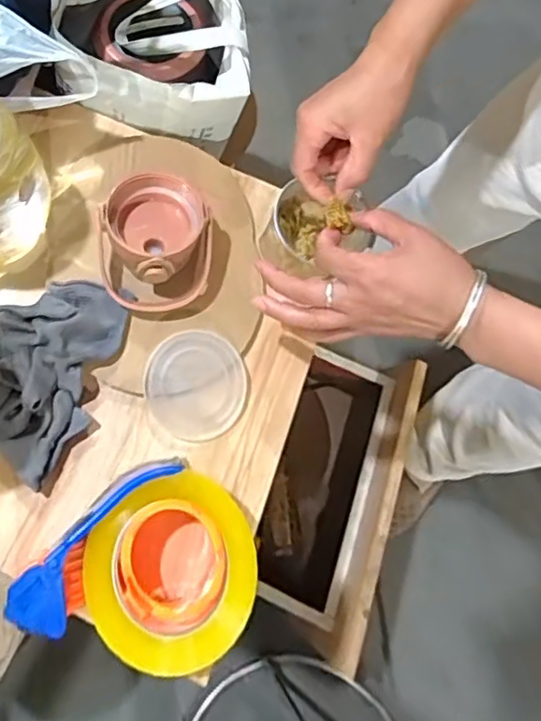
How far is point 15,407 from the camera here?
1.545 ft

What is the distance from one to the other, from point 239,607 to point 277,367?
6.99 inches

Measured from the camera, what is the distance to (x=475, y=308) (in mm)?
434

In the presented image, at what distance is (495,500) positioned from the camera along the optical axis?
1.144 meters

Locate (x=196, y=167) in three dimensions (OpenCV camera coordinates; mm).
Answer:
(-73, -192, 541)

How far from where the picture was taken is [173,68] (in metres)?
0.563

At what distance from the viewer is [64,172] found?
524mm

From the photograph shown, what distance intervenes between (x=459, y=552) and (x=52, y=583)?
2.727 ft

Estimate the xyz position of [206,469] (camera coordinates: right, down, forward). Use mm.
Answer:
(-59, 78, 521)

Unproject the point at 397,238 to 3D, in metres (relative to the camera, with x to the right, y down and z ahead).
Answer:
(0.089, -0.094, 0.436)

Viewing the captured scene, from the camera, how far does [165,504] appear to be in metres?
0.473

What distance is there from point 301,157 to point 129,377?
23.6 centimetres

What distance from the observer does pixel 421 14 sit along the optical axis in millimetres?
387

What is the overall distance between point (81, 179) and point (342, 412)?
630mm

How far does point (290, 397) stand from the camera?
1.790ft

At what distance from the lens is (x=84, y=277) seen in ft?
1.656

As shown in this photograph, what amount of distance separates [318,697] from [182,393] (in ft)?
2.231
